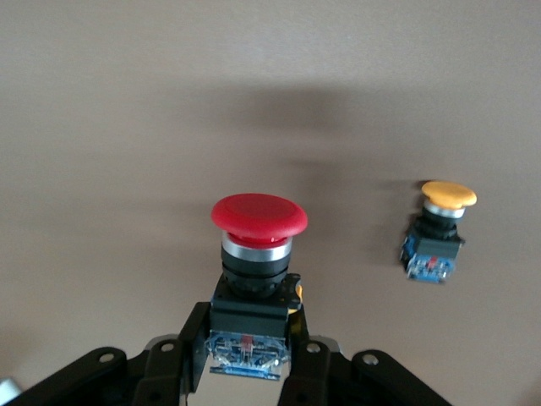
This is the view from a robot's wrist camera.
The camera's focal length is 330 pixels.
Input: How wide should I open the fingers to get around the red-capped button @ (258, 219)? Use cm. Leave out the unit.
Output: 3.9
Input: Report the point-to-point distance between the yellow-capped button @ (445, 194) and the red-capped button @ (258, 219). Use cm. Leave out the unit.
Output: 18.1
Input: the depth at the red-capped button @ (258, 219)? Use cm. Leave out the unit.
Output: 13.2
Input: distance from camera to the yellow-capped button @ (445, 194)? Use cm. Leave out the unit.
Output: 24.9
